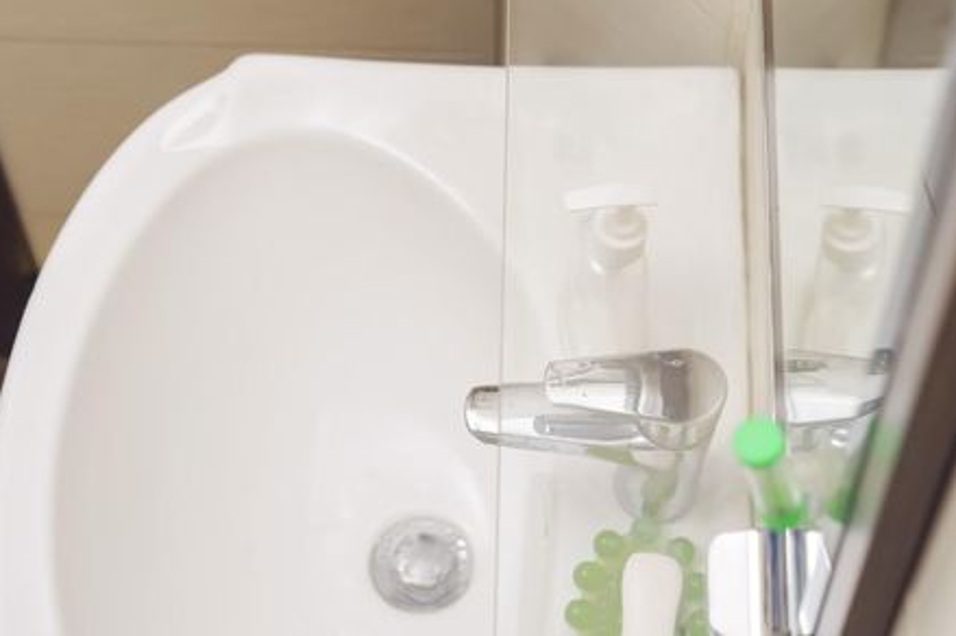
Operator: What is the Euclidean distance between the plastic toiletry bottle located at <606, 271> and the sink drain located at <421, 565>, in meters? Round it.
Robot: 0.3
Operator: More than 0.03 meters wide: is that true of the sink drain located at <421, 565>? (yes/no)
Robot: Yes
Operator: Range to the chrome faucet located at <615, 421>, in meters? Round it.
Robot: 1.2
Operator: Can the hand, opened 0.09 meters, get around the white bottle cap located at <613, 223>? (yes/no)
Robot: Yes
